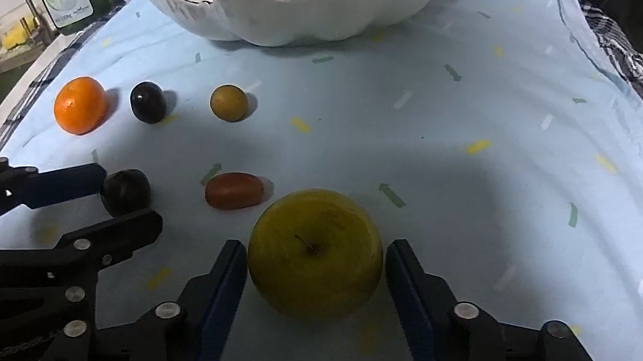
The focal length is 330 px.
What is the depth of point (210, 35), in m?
0.224
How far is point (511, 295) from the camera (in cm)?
11.5
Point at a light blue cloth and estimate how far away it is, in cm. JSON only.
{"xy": [483, 125], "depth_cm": 17.4}
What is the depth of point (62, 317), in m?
0.069
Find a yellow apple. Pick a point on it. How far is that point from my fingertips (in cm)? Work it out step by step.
Where the fingertips would meet: pixel (318, 248), depth ≈ 12.9 cm
Yellow apple: pixel (316, 253), depth ≈ 10.0 cm
Ahead = object depth - fingertip depth = 10.0 - 12.9 = -2.9 cm
Right of the fingertips ≈ -0.1 cm
Down from the fingertips ≈ -0.6 cm
Total distance = sqrt(ahead^2 + right^2 + down^2) = sqrt((-2.9)^2 + (-0.1)^2 + (-0.6)^2) = 3.0 cm
